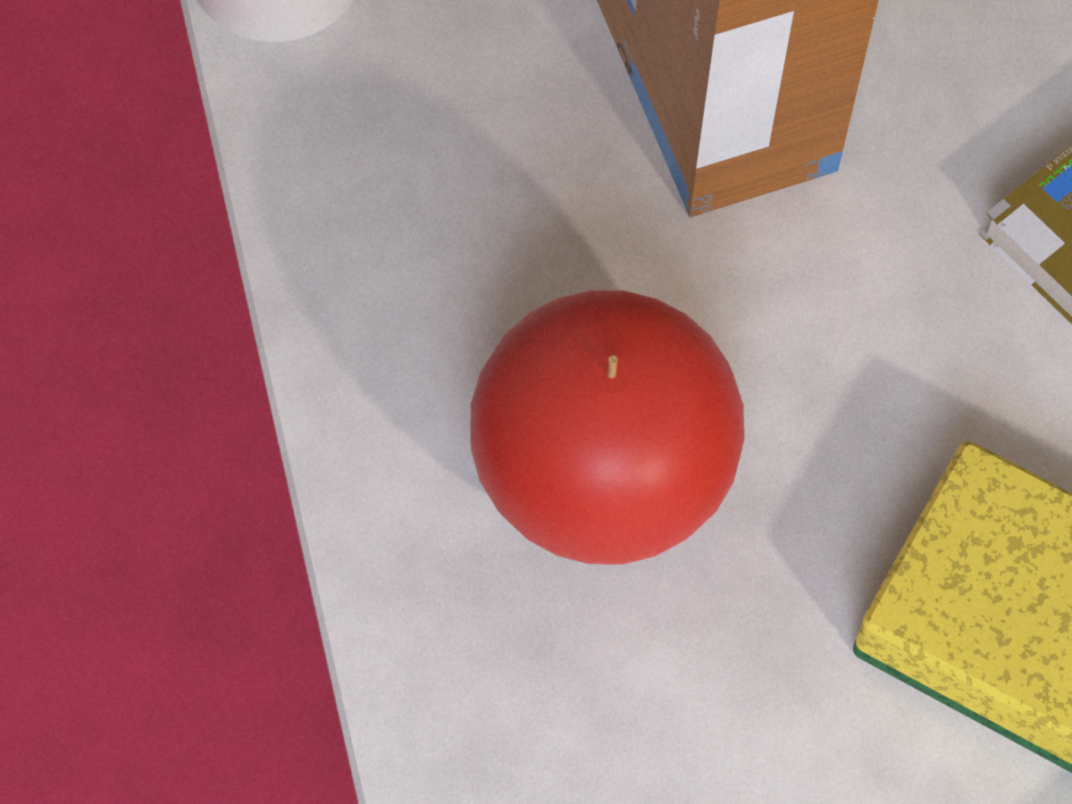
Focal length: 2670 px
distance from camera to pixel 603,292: 31.5 in
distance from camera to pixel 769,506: 33.1 in
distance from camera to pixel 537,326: 31.2 in
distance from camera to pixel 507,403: 30.8 in
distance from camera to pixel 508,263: 34.5 in
